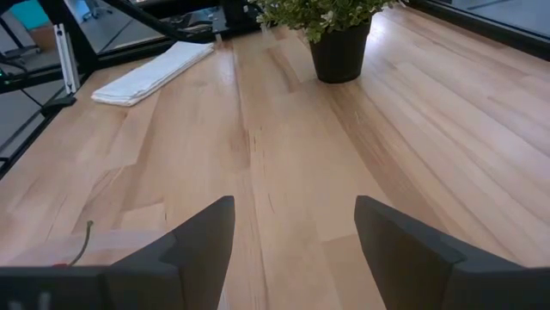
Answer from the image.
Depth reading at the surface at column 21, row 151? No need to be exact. 423 millimeters.
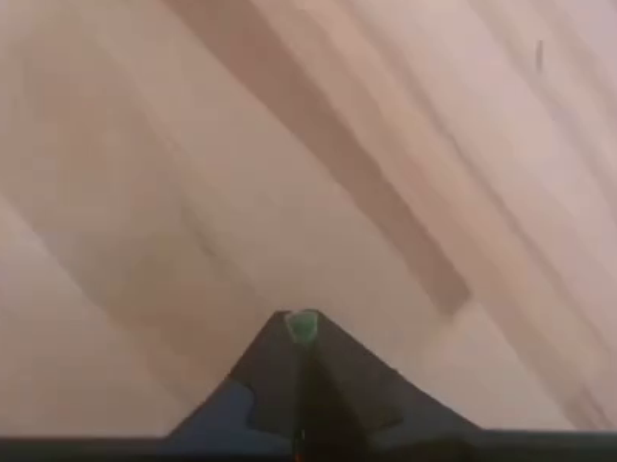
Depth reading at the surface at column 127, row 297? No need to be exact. 146 millimeters.
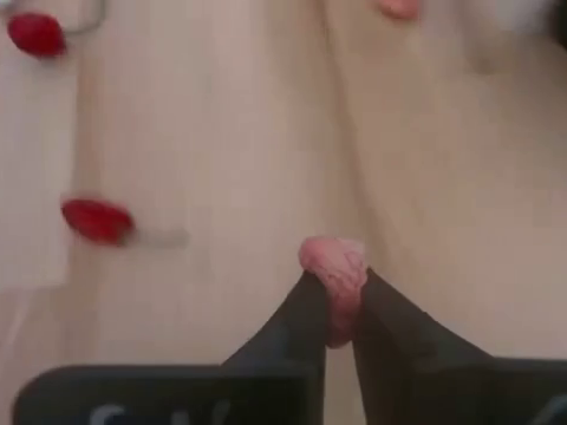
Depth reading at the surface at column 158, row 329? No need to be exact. 164 millimeters.
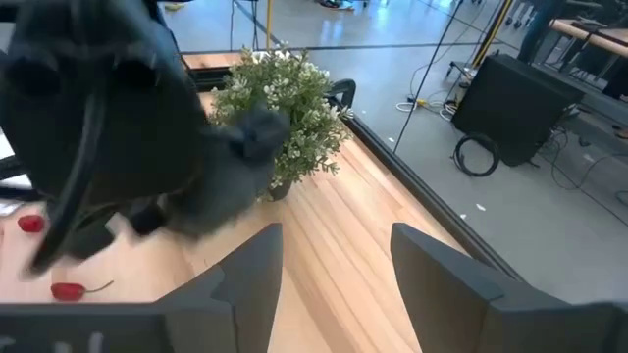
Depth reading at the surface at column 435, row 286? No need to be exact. 77 millimeters.
